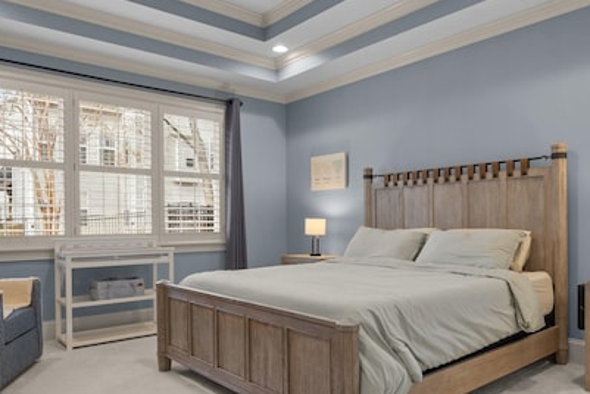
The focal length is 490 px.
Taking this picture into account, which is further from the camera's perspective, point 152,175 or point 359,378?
point 152,175

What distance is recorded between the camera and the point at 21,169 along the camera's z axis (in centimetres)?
462

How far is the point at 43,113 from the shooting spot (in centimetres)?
474

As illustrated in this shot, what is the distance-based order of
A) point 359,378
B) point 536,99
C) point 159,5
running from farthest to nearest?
1. point 159,5
2. point 536,99
3. point 359,378

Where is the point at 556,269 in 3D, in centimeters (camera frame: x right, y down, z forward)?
(191, 53, 335)

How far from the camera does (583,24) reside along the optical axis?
343 centimetres

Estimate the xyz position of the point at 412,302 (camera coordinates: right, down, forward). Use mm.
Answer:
(596, 531, 2385)

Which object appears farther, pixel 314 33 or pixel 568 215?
pixel 314 33

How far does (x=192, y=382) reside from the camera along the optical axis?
3.21 m

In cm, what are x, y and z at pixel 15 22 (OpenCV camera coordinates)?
(-216, -135, 418)

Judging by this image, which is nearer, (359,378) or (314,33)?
(359,378)

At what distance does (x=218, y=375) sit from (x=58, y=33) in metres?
3.19

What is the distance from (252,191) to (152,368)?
278cm

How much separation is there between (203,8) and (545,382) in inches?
163

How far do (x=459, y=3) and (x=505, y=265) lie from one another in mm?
2026

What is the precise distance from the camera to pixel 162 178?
17.6 feet

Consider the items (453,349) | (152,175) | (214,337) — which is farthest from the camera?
(152,175)

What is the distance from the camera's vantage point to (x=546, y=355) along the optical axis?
10.5ft

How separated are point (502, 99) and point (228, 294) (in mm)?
2705

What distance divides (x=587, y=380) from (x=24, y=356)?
12.2ft

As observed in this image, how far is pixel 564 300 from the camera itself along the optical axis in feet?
10.9

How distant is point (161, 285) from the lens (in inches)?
140

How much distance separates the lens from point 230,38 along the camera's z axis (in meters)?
4.97
